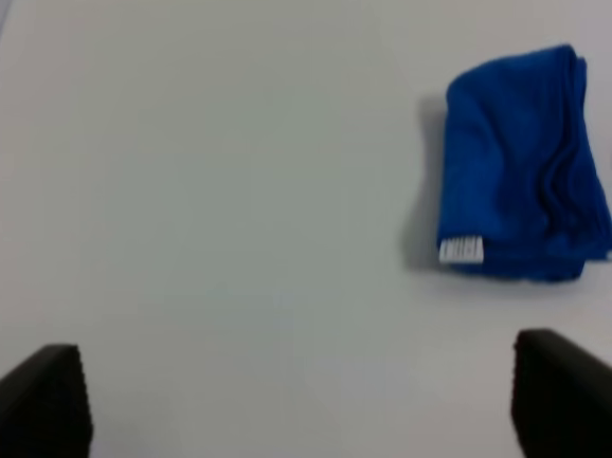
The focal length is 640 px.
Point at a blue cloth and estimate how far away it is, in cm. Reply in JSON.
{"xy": [520, 169], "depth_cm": 38.9}
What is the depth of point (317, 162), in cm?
46.6
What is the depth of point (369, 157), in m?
0.461
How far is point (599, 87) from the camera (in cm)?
46.3
